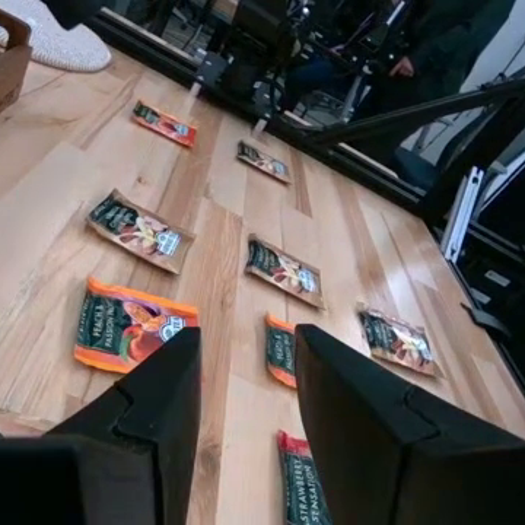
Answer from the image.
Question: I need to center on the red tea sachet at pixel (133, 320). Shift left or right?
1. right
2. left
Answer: 2

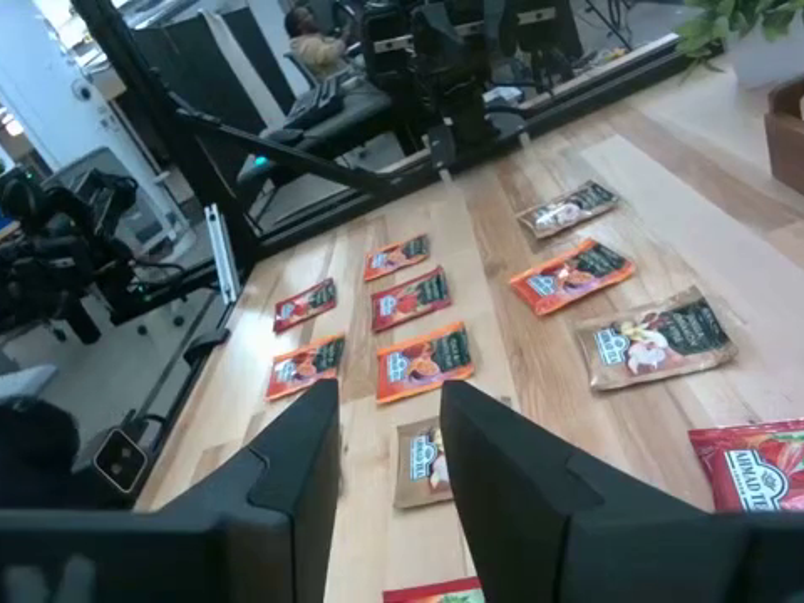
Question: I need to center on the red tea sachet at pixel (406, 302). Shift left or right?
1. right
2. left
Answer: 1

